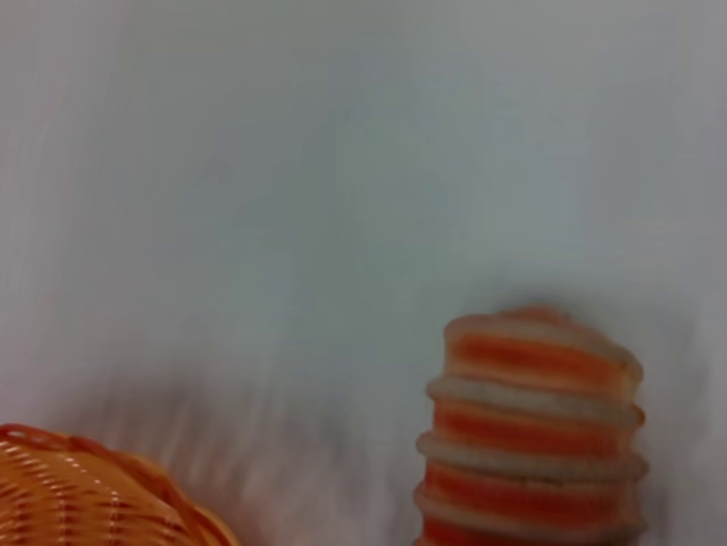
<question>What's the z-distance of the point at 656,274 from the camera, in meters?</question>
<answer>0.220 m</answer>
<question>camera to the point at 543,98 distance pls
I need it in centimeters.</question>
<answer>23.6 cm</answer>
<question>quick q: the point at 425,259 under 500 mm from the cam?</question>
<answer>yes</answer>
